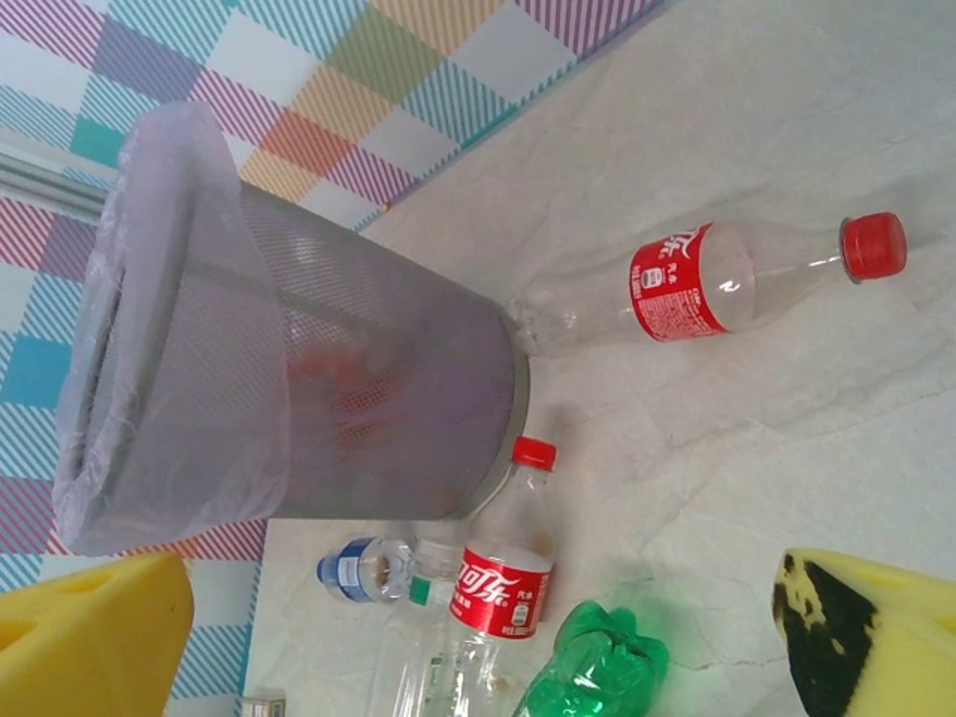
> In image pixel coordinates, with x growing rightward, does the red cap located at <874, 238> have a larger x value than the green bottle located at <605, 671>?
yes
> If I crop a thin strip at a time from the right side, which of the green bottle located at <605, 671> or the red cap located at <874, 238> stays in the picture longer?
the green bottle
